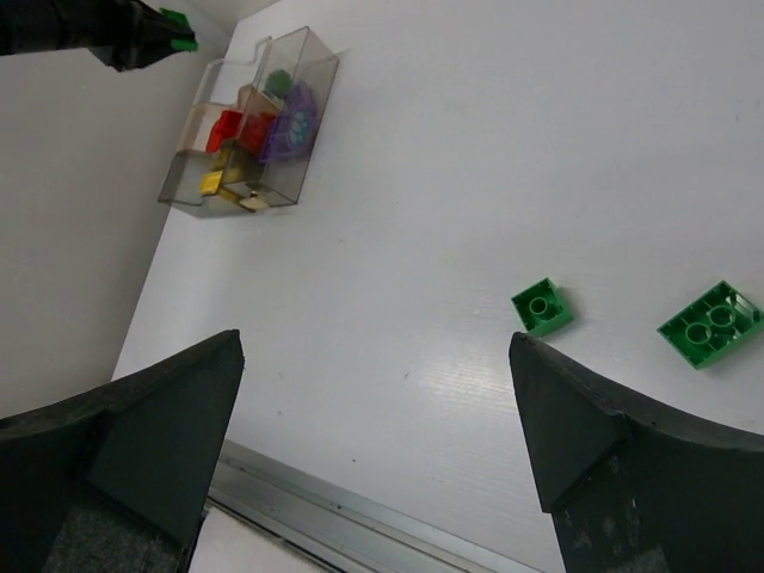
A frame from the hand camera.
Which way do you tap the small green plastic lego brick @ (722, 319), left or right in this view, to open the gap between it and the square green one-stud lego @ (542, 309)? right
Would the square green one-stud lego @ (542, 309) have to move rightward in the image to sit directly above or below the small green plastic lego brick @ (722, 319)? yes
